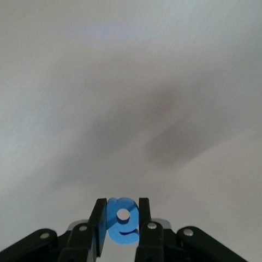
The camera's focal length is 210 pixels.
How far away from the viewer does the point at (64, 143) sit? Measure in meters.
0.205 m.
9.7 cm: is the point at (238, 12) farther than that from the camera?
Yes.
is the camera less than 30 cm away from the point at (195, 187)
Yes.
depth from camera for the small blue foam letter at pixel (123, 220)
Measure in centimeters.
15.2 cm.
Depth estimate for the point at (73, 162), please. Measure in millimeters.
212 mm.
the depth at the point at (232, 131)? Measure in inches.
7.4 in.
